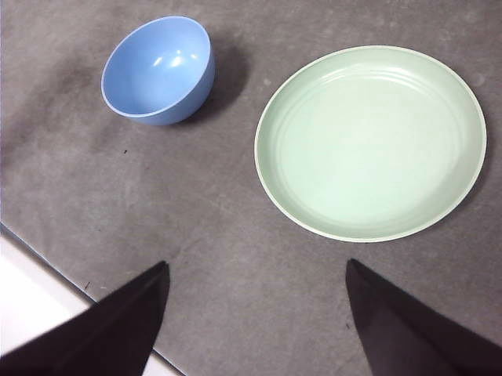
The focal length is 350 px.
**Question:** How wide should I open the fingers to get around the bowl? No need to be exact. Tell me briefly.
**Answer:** The width across the bowl works out to 130 millimetres.

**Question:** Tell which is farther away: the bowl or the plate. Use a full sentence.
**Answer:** Of the bowl and the plate, the one with the larger depth is the bowl.

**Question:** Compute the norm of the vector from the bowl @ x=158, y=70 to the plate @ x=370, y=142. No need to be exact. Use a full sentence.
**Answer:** The distance from the bowl to the plate is 273 millimetres.

